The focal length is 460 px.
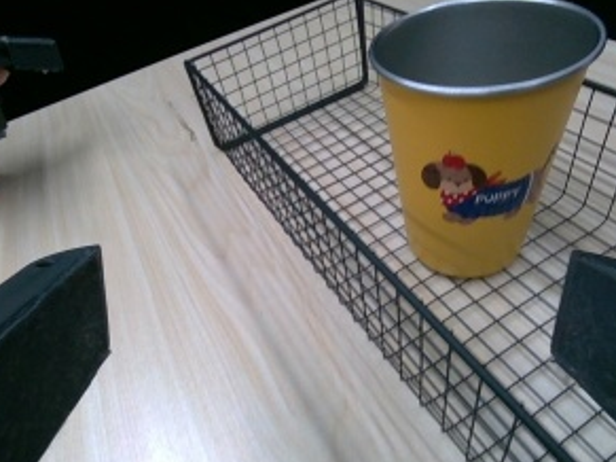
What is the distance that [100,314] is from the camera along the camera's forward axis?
0.280 feet

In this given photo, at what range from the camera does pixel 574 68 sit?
0.154 meters

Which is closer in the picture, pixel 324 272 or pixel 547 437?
pixel 547 437

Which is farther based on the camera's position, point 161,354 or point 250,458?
point 161,354

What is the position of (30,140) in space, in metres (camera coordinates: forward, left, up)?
(0.446, 0.280, 0.091)

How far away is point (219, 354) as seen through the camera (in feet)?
0.774

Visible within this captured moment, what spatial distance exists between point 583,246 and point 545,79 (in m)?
0.127

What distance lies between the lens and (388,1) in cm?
53.6

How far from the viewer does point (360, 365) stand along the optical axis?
8.64 inches

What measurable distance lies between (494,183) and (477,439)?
0.103m

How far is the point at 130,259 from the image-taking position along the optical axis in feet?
0.978

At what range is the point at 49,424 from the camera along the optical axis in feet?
0.231

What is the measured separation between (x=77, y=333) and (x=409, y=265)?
0.202 metres

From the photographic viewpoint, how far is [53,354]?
7.1 centimetres

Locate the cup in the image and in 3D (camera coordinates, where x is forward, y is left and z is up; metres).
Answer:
(479, 145), at (0.173, -0.063, 0.032)

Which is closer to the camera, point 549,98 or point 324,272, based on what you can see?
point 549,98

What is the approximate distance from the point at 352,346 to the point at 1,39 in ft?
1.186

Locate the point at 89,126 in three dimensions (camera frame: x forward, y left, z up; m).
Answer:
(0.446, 0.218, 0.105)
